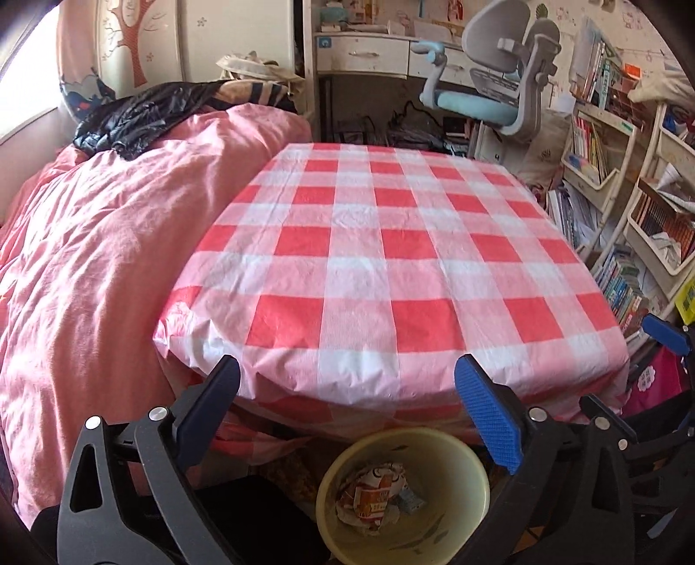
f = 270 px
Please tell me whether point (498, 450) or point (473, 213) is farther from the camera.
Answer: Point (473, 213), I'd say.
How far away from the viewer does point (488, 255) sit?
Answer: That's 273 millimetres.
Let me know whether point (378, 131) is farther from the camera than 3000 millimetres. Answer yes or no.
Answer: No.
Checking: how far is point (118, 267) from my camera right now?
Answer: The depth is 195 millimetres.
